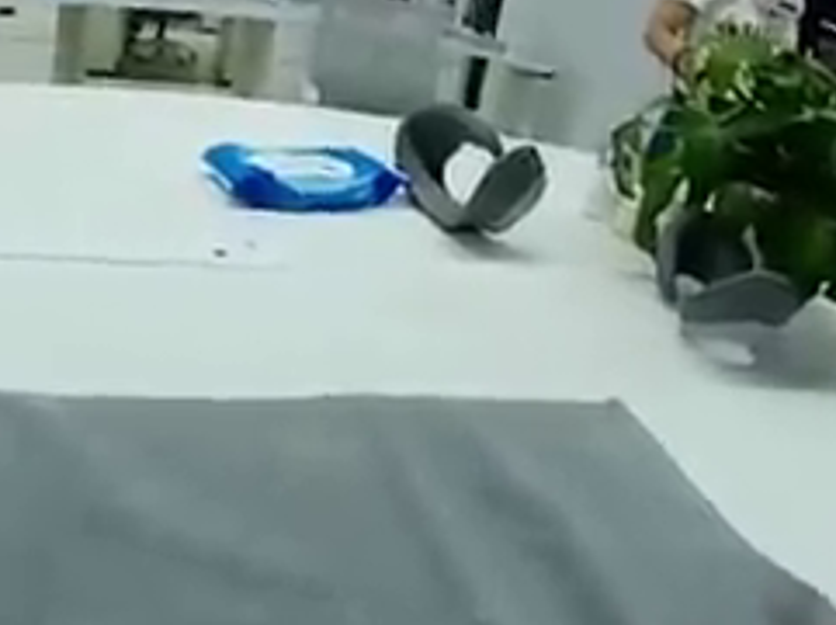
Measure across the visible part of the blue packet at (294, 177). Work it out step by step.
True span ≈ 19.1 cm
Edge pixels: (212, 175), (403, 181)
Span in the image = sqrt((403 - 212)^2 + (181 - 175)^2) = 191 px
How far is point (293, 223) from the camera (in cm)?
63.7
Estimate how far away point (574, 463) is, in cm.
40.1
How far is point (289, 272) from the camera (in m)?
0.545
